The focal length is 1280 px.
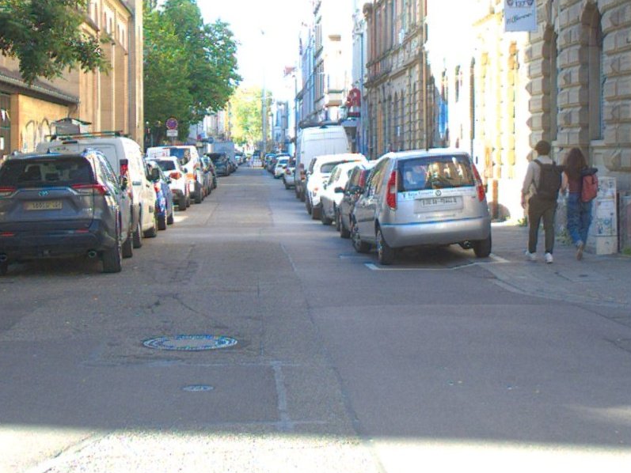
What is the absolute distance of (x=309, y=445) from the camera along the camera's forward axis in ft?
22.0

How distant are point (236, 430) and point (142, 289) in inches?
319

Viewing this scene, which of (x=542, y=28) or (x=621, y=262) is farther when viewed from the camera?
(x=542, y=28)

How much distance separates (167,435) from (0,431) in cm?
95

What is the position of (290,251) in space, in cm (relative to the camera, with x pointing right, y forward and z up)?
(-43, 2143, -24)

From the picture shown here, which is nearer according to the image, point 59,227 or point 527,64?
point 59,227

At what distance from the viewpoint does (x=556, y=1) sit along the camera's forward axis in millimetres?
23641

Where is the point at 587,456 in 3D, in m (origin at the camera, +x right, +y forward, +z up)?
(1.39, 6.65, -1.07)

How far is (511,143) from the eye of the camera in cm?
2873

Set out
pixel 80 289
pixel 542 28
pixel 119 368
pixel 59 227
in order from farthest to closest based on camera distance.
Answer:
pixel 542 28 → pixel 59 227 → pixel 80 289 → pixel 119 368

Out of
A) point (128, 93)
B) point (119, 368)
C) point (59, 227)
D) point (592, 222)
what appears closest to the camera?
point (119, 368)

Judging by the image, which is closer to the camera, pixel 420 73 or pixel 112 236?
pixel 112 236

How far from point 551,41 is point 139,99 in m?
47.9

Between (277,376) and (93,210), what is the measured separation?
335 inches

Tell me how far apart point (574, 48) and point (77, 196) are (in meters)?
9.76

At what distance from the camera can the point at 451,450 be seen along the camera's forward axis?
6.69 metres

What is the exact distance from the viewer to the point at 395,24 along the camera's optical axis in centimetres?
5107

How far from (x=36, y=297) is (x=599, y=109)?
11.1 metres

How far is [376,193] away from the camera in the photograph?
1915cm

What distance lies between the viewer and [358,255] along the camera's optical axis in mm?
20733

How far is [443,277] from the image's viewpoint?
54.9 feet

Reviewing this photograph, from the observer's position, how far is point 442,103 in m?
38.9

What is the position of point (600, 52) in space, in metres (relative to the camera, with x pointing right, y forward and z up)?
(4.85, 21.77, 2.99)
